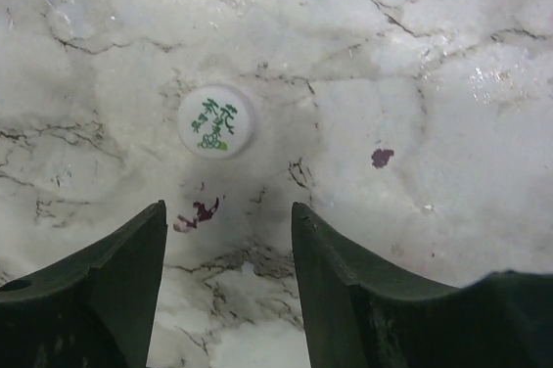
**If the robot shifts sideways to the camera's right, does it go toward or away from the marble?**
Toward

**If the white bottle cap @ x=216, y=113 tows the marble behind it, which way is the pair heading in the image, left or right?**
Left

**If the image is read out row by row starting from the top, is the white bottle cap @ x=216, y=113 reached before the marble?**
No

